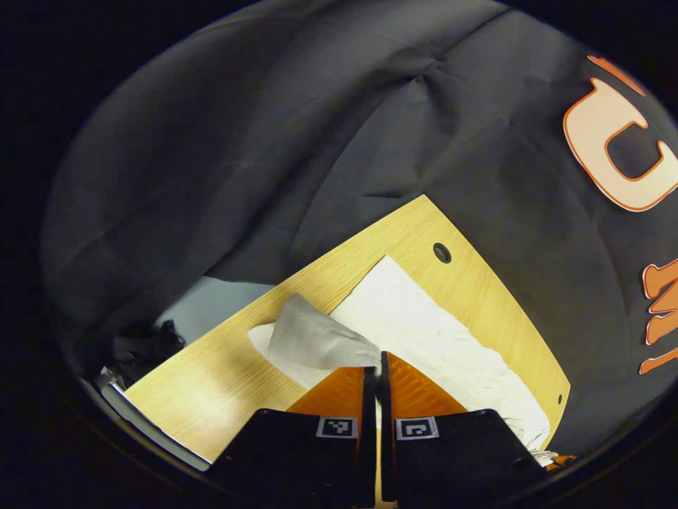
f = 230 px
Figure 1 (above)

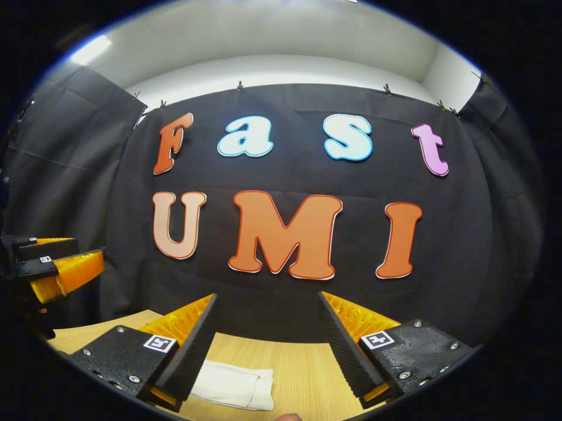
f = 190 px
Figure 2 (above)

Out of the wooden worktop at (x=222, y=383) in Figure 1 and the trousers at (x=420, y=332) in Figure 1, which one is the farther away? Comparing how far the wooden worktop at (x=222, y=383) in Figure 1 and the trousers at (x=420, y=332) in Figure 1 are from the camera, the farther is the trousers.
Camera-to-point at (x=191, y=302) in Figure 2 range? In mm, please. In camera coordinates, the point at (x=191, y=302) in Figure 2 has a depth of 592 mm.
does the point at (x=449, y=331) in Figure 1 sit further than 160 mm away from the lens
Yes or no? Yes.
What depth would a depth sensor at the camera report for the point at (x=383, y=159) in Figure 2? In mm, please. By my estimate, the point at (x=383, y=159) in Figure 2 is 626 mm from the camera.
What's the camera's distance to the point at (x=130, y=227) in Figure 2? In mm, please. The point at (x=130, y=227) in Figure 2 lies at roughly 666 mm from the camera.
